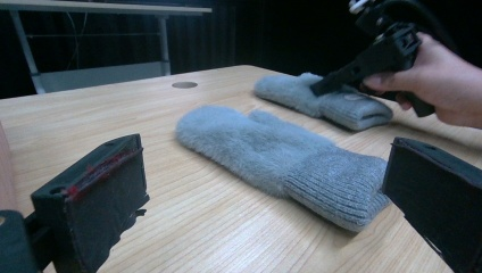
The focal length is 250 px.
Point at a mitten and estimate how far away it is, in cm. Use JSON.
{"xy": [285, 159], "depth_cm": 21.3}
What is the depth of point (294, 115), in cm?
36.3
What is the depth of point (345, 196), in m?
0.162
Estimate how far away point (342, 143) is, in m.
0.289
